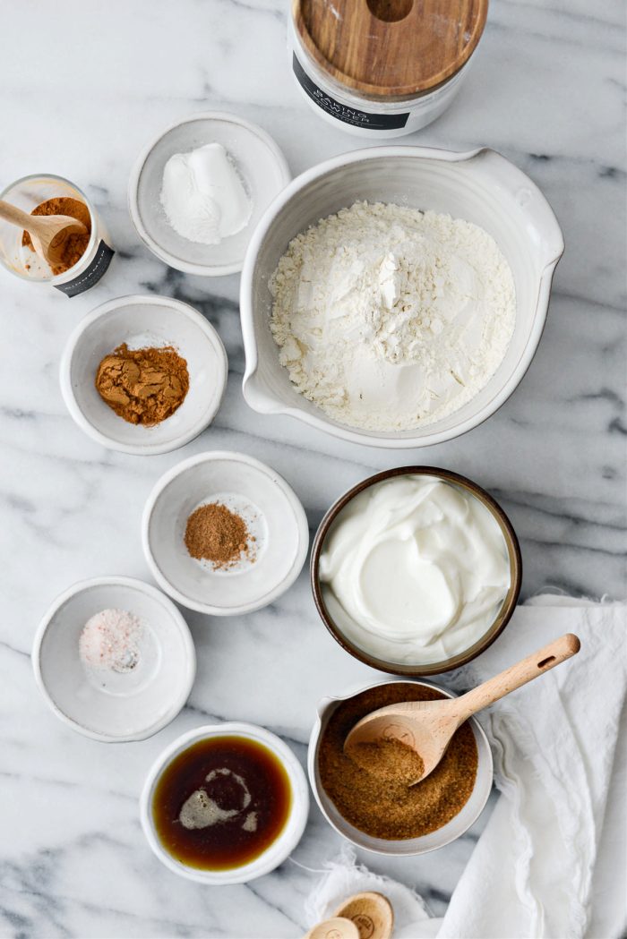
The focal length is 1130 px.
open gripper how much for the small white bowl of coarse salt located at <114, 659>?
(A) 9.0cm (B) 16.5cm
A
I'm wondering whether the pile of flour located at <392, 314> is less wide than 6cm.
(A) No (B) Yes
A
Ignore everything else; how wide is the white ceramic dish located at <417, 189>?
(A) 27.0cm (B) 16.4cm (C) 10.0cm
B
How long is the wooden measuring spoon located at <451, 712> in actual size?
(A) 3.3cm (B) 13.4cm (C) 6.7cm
B
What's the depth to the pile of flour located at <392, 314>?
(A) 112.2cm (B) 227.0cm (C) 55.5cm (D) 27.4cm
C
